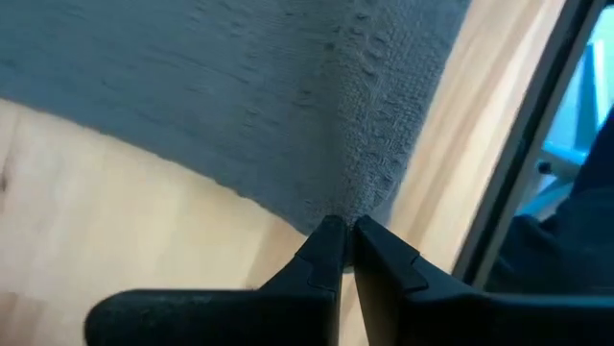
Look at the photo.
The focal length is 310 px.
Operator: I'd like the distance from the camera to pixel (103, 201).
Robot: 151 mm
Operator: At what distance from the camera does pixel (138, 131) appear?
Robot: 147 mm
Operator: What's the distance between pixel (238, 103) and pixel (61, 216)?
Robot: 103 mm
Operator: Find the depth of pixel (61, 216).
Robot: 150 mm
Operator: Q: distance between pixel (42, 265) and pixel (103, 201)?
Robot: 44 mm
